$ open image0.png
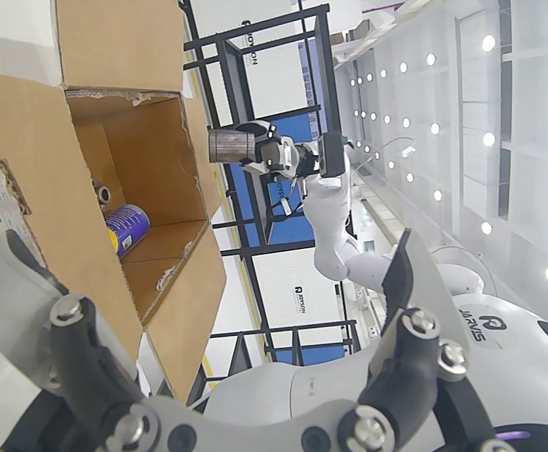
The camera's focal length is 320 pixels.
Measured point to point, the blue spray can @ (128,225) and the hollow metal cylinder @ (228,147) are twenty centimetres apart.
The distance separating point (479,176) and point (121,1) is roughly five hundred sixty-seven centimetres.
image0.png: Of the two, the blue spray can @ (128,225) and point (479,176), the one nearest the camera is the blue spray can @ (128,225).
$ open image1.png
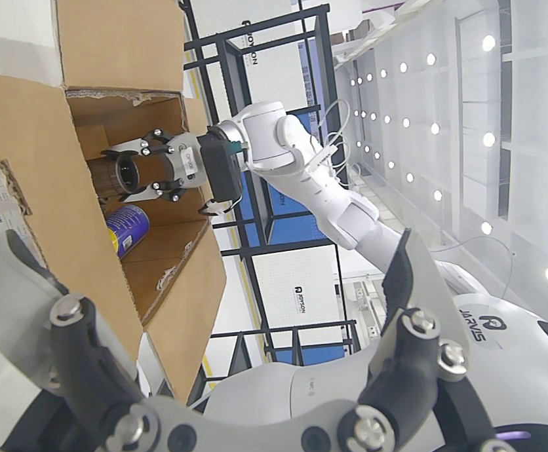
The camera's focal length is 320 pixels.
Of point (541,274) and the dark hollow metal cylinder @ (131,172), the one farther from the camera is point (541,274).
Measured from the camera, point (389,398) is seven centimetres away.
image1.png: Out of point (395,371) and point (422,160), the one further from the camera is point (422,160).
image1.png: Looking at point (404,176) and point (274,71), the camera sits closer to point (274,71).
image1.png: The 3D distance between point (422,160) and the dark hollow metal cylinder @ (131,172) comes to six hundred thirty centimetres.
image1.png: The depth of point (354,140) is six hundred fifty centimetres.
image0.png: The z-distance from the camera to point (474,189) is five hundred three centimetres.
